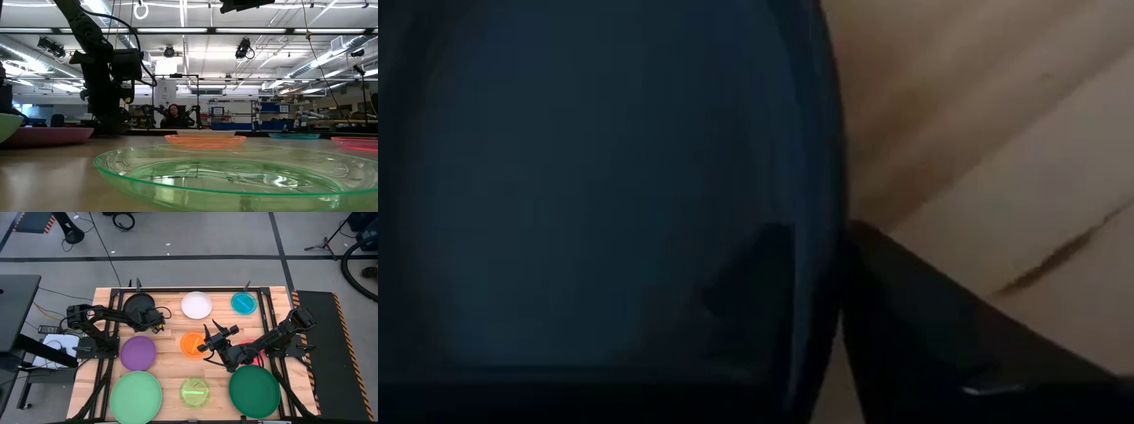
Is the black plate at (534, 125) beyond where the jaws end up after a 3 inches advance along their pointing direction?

no

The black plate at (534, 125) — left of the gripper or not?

yes

